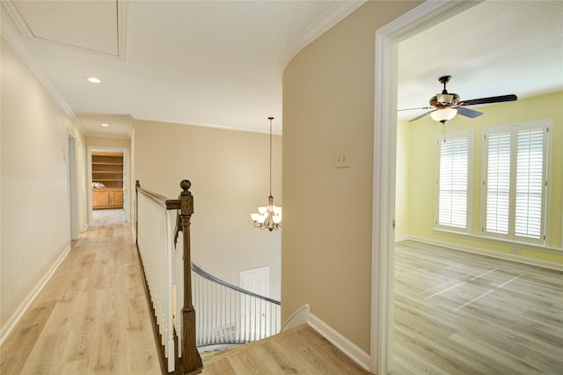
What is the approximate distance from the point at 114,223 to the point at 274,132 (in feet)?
15.5

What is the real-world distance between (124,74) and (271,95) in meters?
1.79

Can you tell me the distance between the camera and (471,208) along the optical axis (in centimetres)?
454

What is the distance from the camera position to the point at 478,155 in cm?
443

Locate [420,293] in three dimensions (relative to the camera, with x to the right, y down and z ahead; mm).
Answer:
(1541, 1179, 2844)

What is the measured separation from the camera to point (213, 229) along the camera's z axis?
17.8 ft

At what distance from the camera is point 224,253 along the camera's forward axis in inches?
219

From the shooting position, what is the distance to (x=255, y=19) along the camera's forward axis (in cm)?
196

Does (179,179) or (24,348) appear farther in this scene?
(179,179)

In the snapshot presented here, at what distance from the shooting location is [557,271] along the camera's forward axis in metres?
3.56

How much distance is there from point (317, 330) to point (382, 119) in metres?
1.65

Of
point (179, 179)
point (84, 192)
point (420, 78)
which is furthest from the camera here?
point (84, 192)

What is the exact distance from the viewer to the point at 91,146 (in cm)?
656

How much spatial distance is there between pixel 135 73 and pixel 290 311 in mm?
3053

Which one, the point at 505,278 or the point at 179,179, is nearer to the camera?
the point at 505,278

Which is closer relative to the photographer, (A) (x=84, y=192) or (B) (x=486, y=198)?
(B) (x=486, y=198)

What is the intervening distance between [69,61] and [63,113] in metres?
2.04

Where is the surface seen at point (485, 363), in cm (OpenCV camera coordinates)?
(139, 120, 174)

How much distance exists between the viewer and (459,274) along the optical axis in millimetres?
3475

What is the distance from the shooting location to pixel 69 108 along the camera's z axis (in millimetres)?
4203

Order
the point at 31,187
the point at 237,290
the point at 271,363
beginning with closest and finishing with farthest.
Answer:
the point at 271,363
the point at 31,187
the point at 237,290

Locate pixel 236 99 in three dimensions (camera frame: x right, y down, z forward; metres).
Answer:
(-0.67, -1.30, 3.79)

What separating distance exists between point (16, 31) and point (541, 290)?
573 centimetres
